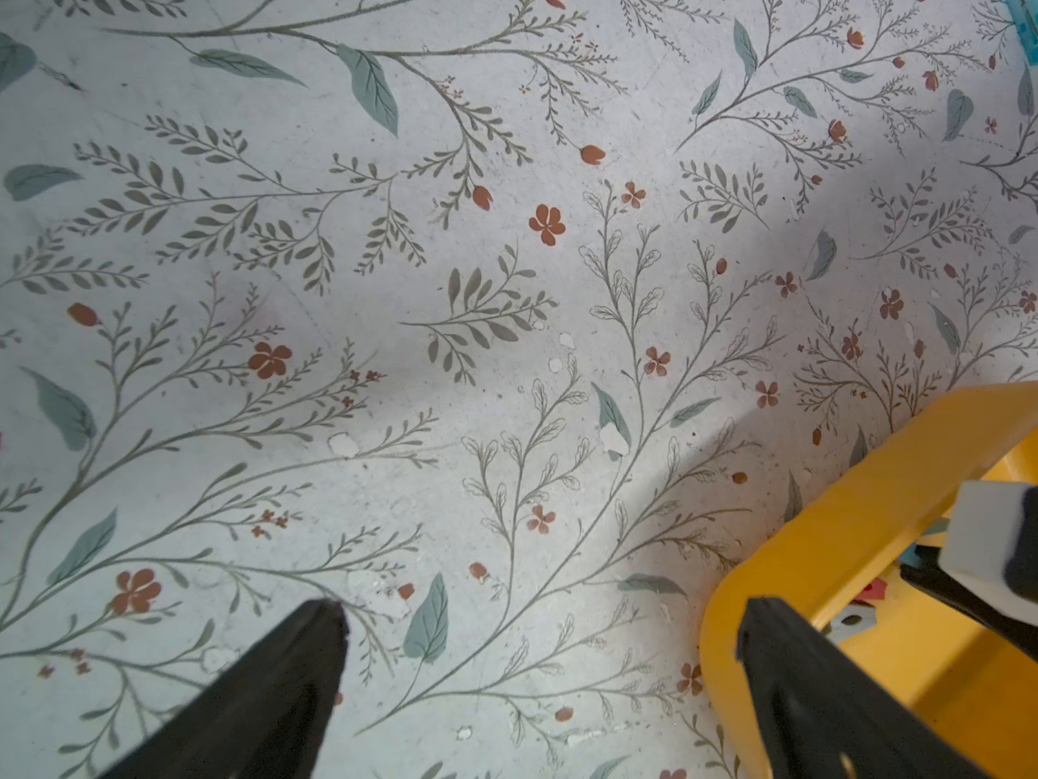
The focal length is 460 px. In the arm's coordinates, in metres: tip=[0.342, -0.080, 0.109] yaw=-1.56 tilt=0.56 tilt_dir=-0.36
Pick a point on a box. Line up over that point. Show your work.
Box: pixel (857, 481)
Going straight down, the gripper lands at: (508, 496)
Gap right in the picture ≈ 0.175 m
Gap up in the picture ≈ -0.001 m
Picture right, in the arm's axes = (cos(yaw), sin(yaw)) = (cos(-1.56), sin(-1.56)) = (0.011, -1.000)
Picture up, in the arm's axes = (-sin(yaw), cos(yaw)) = (1.000, 0.011)
Move = gap right * picture right + gap up * picture up = 0.175 * (0.011, -1.000) + (-0.001) * (1.000, 0.011) = (0.001, -0.175) m
Goal = tip + move = (0.342, -0.080) + (0.001, -0.175) = (0.343, -0.255) m
Length of the move = sqrt(0.001^2 + (-0.175)^2) = 0.175 m
Lined up before moving (within 0.02 m)? 0.175 >= 0.02, so no
